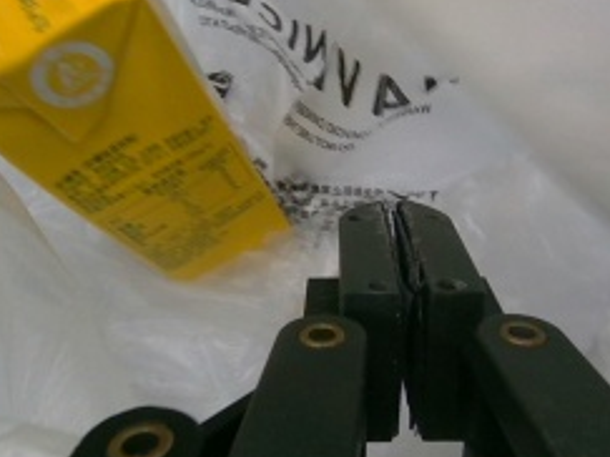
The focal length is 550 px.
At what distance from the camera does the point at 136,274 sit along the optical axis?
0.20 meters

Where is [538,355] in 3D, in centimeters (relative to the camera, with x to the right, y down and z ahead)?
(2.9, 1.6, 6.5)

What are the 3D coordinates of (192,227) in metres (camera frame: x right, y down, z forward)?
(-0.031, 0.000, 0.158)

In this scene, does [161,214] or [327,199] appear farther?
[327,199]

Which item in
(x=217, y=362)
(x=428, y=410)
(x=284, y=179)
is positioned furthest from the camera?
(x=284, y=179)

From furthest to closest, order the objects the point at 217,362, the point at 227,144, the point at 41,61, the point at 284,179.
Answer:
the point at 284,179
the point at 217,362
the point at 227,144
the point at 41,61

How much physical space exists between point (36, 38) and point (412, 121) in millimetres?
109

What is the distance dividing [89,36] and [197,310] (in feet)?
0.33

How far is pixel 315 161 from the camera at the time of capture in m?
0.19

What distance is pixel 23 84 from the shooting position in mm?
102

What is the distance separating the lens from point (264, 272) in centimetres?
18.0

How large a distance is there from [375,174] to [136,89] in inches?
3.16

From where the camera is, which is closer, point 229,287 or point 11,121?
point 11,121

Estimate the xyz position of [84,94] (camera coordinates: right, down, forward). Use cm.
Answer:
(-4.2, -2.6, 11.0)

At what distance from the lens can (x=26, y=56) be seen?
0.326 feet

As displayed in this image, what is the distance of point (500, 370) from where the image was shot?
2.47 inches

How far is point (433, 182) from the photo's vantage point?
0.542 ft

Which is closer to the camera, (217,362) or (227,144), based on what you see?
(227,144)

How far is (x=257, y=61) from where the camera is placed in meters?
0.22

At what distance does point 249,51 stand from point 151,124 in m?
0.11

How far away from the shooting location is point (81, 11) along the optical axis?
9.9 cm

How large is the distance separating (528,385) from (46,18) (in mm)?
98

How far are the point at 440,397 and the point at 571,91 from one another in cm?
12.9
